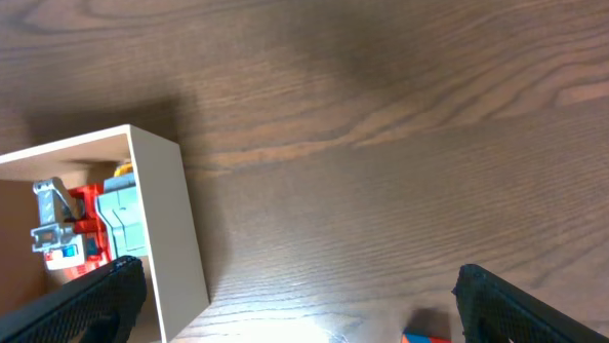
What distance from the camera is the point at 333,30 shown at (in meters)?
0.382

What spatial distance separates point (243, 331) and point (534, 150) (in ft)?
1.194

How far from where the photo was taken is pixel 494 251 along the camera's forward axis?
0.348m

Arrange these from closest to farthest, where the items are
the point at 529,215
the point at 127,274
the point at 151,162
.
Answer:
1. the point at 127,274
2. the point at 151,162
3. the point at 529,215

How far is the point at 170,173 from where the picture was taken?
13.26 inches

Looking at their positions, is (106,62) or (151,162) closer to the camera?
(151,162)

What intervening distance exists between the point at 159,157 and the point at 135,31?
190 millimetres

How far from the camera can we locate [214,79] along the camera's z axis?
0.385 m

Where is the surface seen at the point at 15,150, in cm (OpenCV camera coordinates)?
(-35.0, -2.5, 39.1)

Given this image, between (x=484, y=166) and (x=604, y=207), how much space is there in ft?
0.405

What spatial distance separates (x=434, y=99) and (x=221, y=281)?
1.005ft

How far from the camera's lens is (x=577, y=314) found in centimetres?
33.7

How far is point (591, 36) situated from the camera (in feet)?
1.193

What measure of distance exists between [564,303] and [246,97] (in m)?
0.395

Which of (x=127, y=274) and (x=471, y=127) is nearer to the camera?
(x=127, y=274)

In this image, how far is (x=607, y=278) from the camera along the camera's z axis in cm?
33.9

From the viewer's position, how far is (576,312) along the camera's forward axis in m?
0.337

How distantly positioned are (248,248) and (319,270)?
0.080 m

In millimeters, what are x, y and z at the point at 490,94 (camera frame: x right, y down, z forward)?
(203, -83, 364)

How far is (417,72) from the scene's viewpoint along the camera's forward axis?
0.371 metres

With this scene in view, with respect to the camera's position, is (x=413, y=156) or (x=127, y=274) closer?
(x=127, y=274)

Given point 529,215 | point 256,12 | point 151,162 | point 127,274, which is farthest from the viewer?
point 256,12

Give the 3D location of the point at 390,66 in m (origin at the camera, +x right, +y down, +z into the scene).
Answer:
(0.096, -0.118, 0.373)
